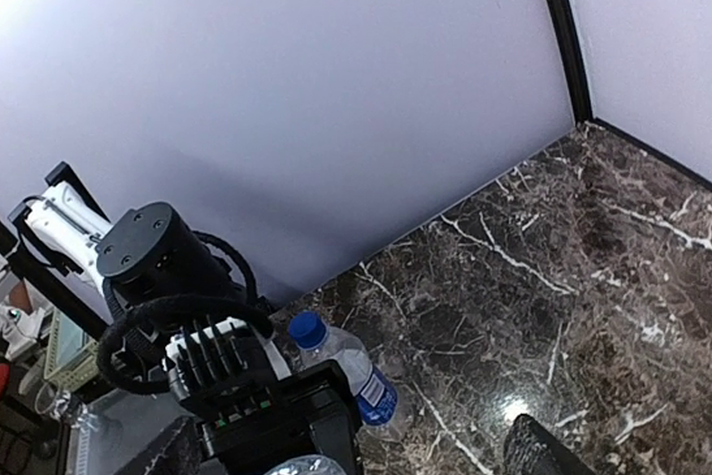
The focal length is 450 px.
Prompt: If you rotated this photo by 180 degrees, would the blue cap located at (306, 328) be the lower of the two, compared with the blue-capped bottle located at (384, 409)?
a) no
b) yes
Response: b) yes

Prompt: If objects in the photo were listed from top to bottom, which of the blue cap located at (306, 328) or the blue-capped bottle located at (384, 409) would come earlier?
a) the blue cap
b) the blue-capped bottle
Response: a) the blue cap

